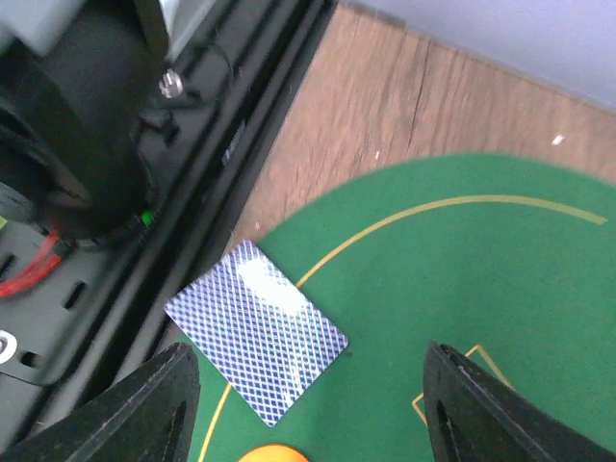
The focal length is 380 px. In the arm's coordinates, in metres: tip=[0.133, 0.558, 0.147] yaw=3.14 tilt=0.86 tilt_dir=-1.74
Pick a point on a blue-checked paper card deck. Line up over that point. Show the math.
Blue-checked paper card deck: at (255, 326)
Going straight down, the gripper lands at: (269, 379)
Offset right in the image ≈ -0.009 m
Offset up in the image ≈ 0.028 m
Image right, in the arm's axes = (cos(yaw), sin(yaw)) = (cos(3.14), sin(3.14)) = (-1.000, 0.002)
Image up, in the arm's axes = (-sin(yaw), cos(yaw)) = (-0.002, -1.000)
Move = offset right × image right + offset up × image up = -0.009 × (-1.000, 0.002) + 0.028 × (-0.002, -1.000) = (0.009, -0.028) m
Target = tip + move = (0.133, 0.558) + (0.009, -0.028) = (0.142, 0.530) m
Length of the move = √(0.009² + (-0.028)²) = 0.029 m
Lined up to begin with (within 0.02 m)? 0.029 ≥ 0.02, so no
